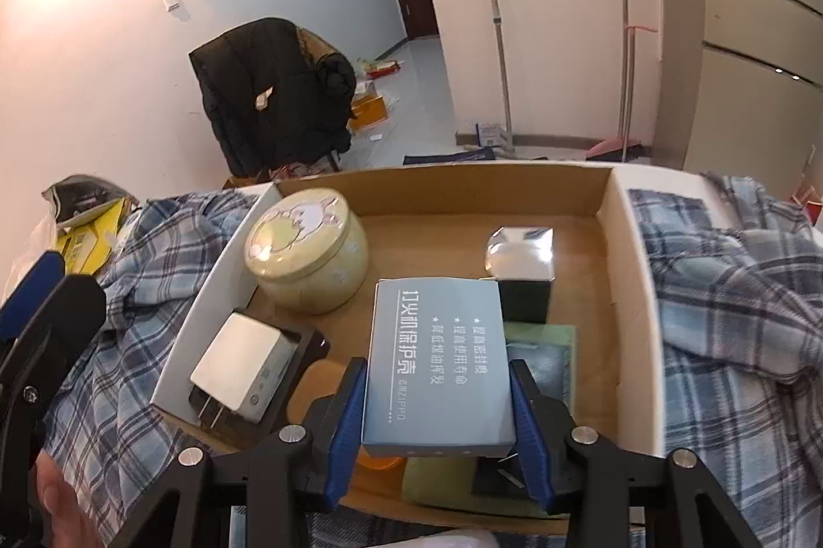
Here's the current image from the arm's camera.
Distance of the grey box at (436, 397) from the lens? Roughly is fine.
101 mm

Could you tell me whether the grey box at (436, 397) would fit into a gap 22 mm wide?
no

